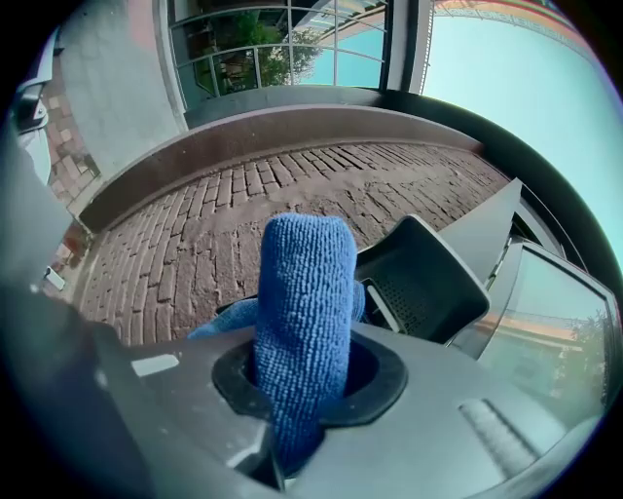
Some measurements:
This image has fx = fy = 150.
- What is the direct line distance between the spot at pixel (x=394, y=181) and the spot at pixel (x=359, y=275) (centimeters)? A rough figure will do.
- 59 cm
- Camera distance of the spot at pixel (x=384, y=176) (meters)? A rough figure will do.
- 0.58 m
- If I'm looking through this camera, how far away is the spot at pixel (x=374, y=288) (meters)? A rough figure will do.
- 0.15 m
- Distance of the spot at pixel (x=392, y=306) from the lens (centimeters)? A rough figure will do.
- 14 cm
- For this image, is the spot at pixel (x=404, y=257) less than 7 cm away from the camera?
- No
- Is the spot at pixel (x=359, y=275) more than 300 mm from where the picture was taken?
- No
